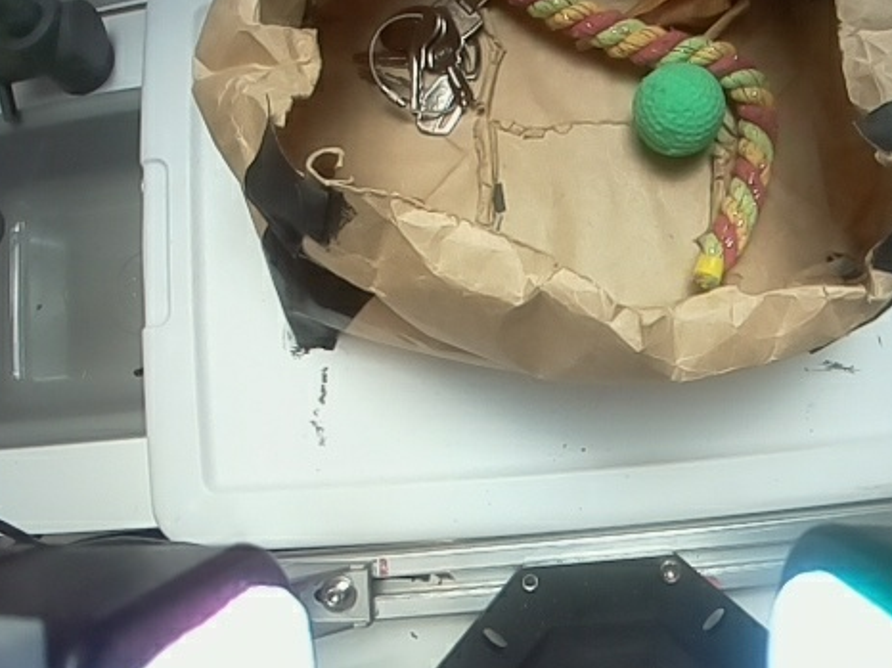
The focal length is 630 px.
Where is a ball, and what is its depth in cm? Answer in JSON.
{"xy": [678, 110], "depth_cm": 28.9}
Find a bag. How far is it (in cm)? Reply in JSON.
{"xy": [515, 276], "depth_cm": 20.2}
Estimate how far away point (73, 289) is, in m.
0.344
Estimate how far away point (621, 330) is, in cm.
20.4
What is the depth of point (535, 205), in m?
0.317
